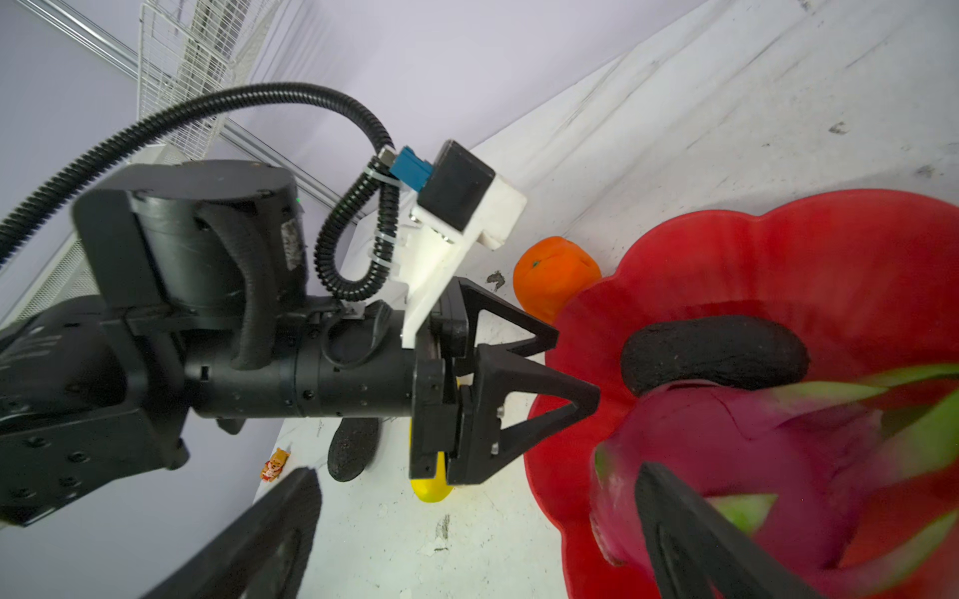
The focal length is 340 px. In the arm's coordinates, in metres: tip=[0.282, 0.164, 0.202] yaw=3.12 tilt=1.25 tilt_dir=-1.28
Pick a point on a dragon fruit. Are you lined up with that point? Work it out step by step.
Dragon fruit: pixel (727, 467)
Spot straight below the gripper: (627, 514)
Offset right in the image ≈ 0.047 m
Offset up in the image ≈ 0.012 m
Image right, in the arm's axes = (cos(yaw), sin(yaw)) = (cos(3.12), sin(3.12)) = (-1.000, 0.022)
Image up, in the arm's axes = (-sin(yaw), cos(yaw)) = (-0.022, -1.000)
Move = offset right · image right + offset up · image up = 0.047 · (-1.000, 0.022) + 0.012 · (-0.022, -1.000) = (-0.047, -0.011) m
Target = tip + move = (0.282, 0.164) + (-0.047, -0.011) = (0.235, 0.153) m
Length of the move = √((-0.047)² + (-0.011)²) = 0.048 m
Lined up (within 0.02 m)? 0.048 ≥ 0.02, so no
